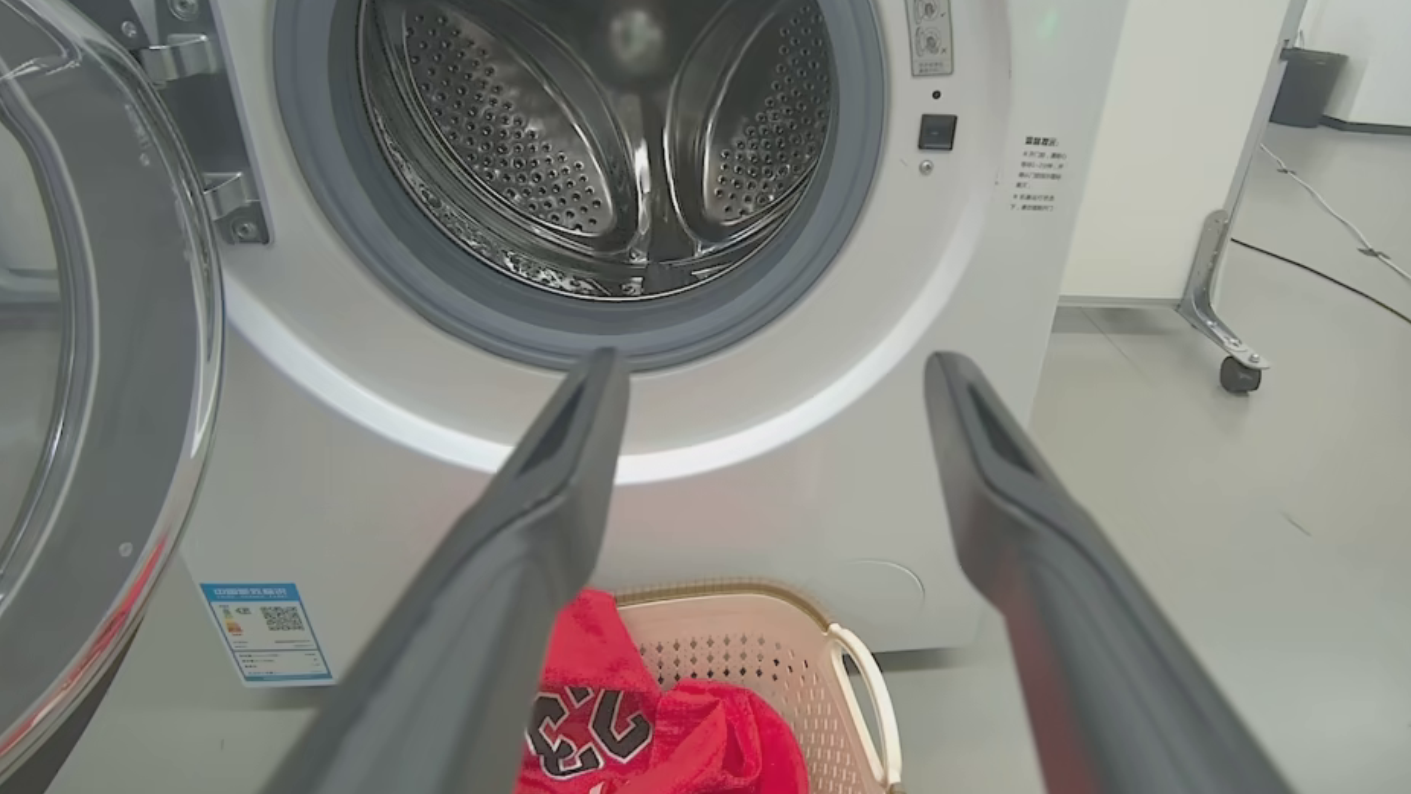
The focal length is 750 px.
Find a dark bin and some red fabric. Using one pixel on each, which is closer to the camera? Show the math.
Dark bin: pixel (1314, 67), depth ≈ 291.8 cm
Red fabric: pixel (637, 749), depth ≈ 50.3 cm
Comparison: 50.3 < 291.8
Closer to the camera: red fabric
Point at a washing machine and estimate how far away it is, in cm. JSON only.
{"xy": [447, 48], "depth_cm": 73.3}
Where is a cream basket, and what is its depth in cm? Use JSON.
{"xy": [745, 634], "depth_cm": 54.3}
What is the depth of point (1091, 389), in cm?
112.5
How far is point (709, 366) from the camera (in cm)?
49.7
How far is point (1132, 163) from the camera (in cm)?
111.9
